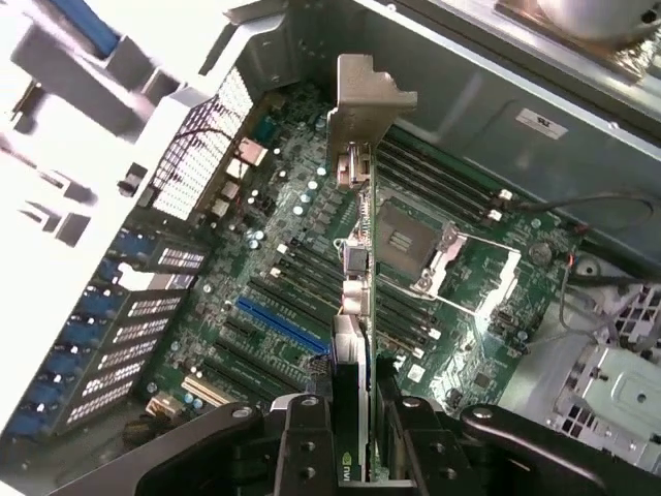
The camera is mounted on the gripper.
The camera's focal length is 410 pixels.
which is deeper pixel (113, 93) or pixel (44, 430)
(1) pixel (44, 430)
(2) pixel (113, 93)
2
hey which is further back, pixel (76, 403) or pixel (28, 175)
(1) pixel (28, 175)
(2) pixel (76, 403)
1
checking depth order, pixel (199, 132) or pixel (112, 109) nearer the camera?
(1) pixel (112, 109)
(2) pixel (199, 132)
2
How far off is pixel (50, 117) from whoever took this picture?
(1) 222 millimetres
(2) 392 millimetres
2
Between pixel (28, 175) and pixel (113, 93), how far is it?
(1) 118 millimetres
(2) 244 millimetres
1
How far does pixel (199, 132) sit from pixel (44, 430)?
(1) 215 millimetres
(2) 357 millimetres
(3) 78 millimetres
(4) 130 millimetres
1
